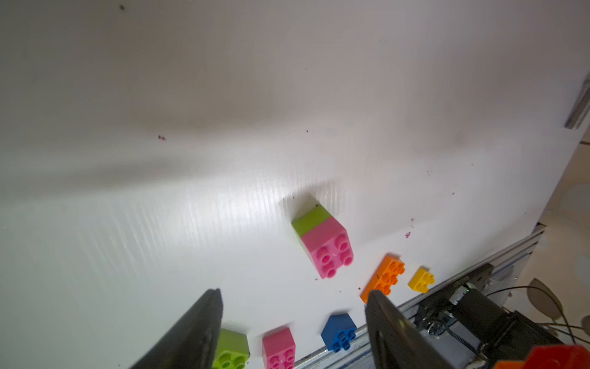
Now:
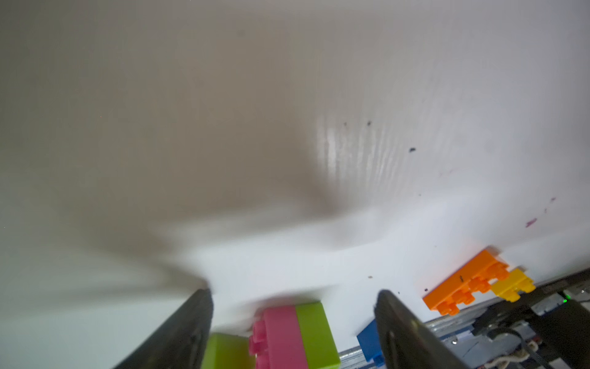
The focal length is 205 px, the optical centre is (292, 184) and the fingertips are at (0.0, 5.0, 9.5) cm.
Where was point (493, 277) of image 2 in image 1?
[398, 273]
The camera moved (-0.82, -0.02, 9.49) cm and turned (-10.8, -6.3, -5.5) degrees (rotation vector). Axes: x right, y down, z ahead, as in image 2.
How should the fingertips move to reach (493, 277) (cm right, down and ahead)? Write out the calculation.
Same point in image 1: (398, 273)
Lens distortion: small
With the camera's turn undone = (398, 273) rotated by (10.8, 6.3, 5.5) degrees = (413, 245)
Parallax in x = 413 - 493 = -80 px
Pixels from centre = 413 - 292 = 121 px
Depth = (focal length * move right - pixels from centre * move ahead) / parallax = (205 * (-0.82) - 121 * 9.49) / (-80) = (-168.1 - 1148.29) / (-80) = -1316.39 / (-80) = 16.5 cm
Right of the camera: about 16.2 cm
Down from the camera: about 7.1 cm
From the fingertips = (right, down, depth) - fingertips = (16.2, 7.1, 16.5) - (0.0, 5.0, 9.5) = (16.2, 2.1, 7.0) cm
Between the fingers? no
